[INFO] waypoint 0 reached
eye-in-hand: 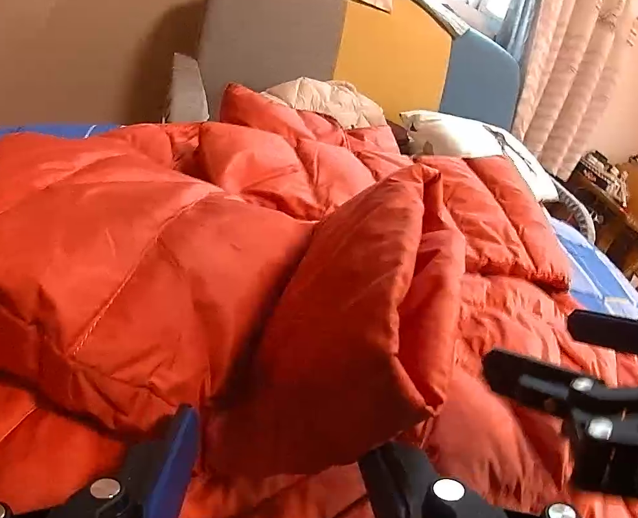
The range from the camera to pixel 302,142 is 13.1 inches.
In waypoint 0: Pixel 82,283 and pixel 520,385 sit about 6.2 inches from each other.
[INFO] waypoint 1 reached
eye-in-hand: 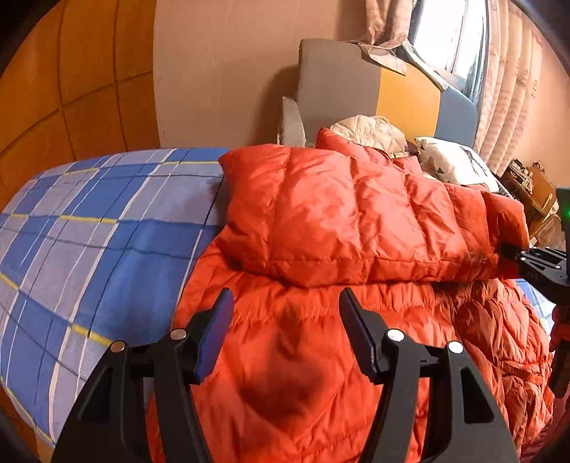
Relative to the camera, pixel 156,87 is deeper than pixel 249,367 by 32.7 inches.
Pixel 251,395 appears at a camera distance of 4.3 inches.
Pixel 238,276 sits 7.3 inches from the camera.
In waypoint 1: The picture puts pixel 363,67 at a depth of 27.7 inches.
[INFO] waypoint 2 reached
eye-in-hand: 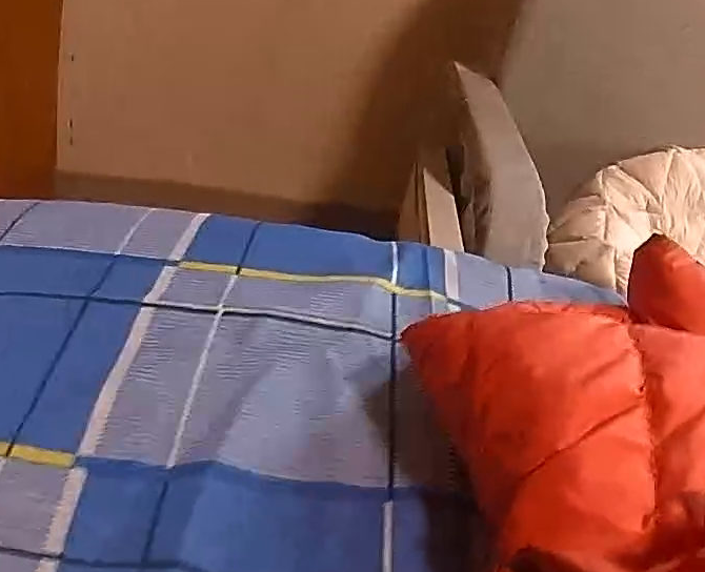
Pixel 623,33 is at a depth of 35.6 inches.
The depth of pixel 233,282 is 14.5 inches.
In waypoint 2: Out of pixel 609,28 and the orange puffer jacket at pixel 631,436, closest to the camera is the orange puffer jacket at pixel 631,436.
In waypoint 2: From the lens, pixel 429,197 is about 39.4 inches away.
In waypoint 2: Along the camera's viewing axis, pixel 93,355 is 12.0 inches out.
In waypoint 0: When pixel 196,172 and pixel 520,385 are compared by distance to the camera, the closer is pixel 520,385.
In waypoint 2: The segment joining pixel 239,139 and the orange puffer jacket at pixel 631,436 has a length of 50.2 inches.
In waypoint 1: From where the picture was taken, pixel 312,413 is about 4.0 inches away.
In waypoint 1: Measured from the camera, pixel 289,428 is 3.7 inches away.
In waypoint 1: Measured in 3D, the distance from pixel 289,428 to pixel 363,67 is 44.4 inches.
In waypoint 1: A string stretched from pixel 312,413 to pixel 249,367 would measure 2.0 inches.
